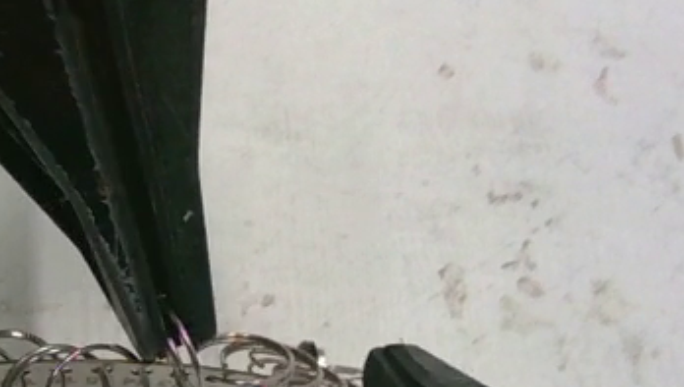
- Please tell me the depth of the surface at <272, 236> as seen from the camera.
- About 31.9 cm.
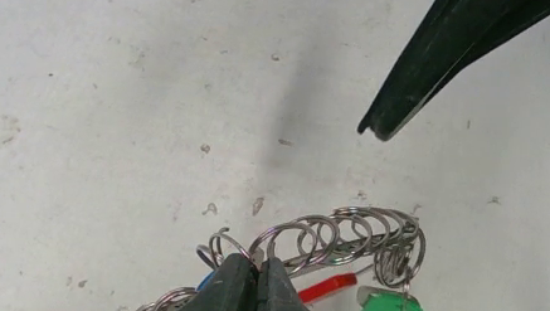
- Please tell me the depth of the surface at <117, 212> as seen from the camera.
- About 27.3 cm.
